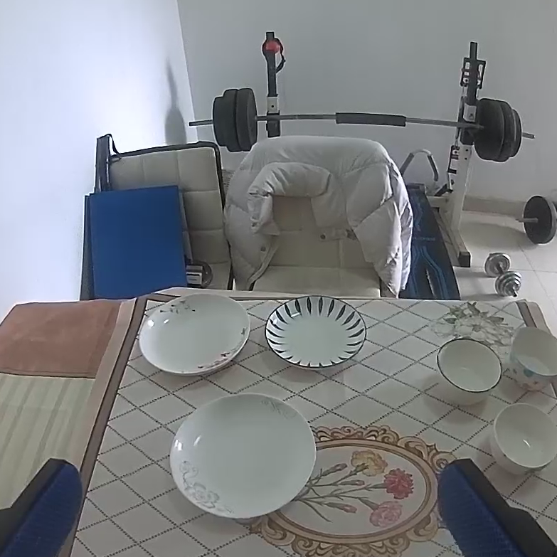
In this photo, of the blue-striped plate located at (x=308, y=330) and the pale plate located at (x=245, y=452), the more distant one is the blue-striped plate.
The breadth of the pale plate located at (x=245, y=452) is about 206 mm.
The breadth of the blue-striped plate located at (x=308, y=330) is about 176 mm.
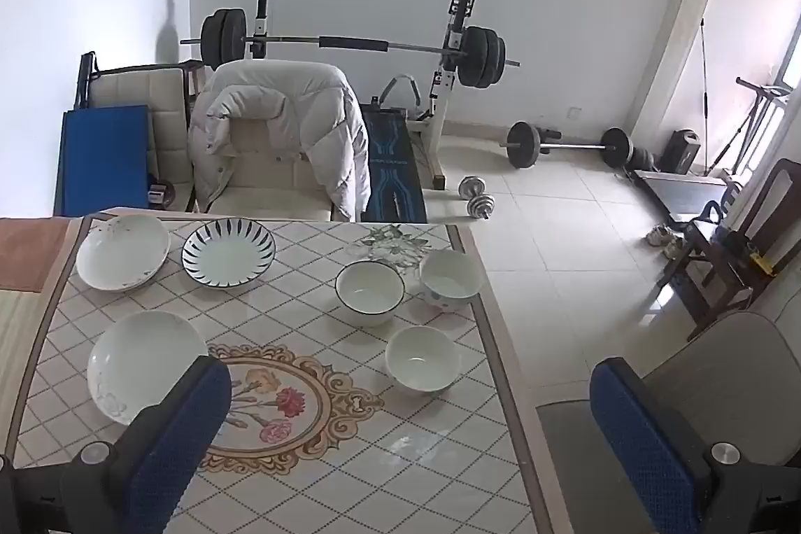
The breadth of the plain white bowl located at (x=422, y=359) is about 120 mm.
